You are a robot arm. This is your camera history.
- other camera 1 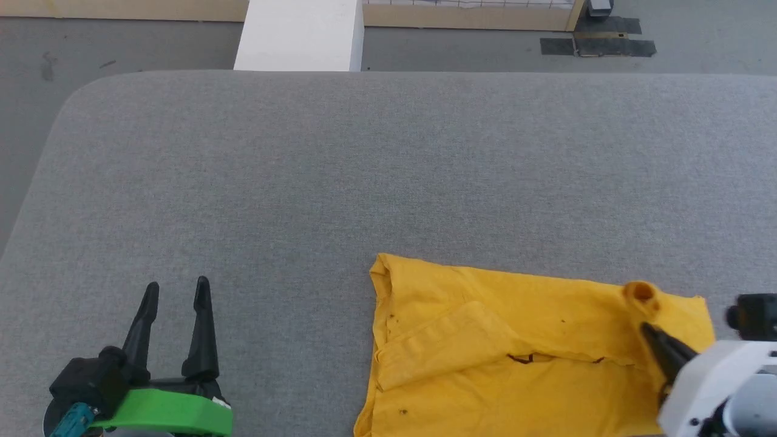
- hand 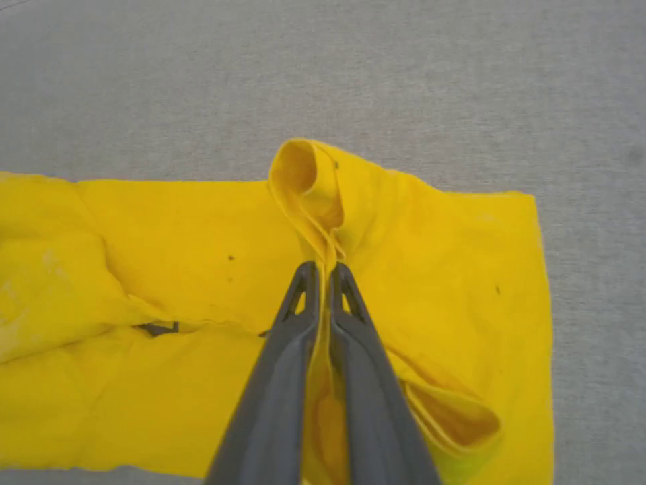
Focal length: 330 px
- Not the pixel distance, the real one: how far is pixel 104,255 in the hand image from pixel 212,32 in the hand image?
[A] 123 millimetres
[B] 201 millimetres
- B
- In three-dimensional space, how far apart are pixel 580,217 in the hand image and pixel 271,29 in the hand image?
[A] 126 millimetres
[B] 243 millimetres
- B
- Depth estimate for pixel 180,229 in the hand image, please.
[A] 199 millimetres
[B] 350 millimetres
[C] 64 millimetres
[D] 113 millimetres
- A
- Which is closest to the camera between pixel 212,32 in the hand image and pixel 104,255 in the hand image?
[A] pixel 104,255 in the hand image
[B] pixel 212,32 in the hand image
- A
